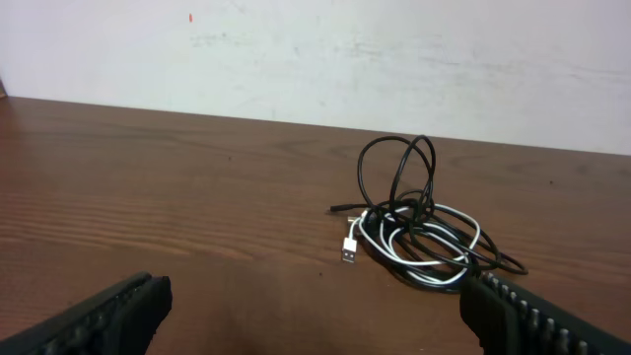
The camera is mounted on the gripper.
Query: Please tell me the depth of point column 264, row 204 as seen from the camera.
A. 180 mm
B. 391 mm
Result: B
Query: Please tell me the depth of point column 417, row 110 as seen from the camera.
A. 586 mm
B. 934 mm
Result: A
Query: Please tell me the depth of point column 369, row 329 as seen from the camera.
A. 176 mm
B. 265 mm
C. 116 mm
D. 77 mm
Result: B
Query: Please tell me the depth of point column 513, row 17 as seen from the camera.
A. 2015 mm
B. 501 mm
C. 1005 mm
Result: B
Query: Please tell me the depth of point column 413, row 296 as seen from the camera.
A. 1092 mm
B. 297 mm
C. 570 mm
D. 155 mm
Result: B
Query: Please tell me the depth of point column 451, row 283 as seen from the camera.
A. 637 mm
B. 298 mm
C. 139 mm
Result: B
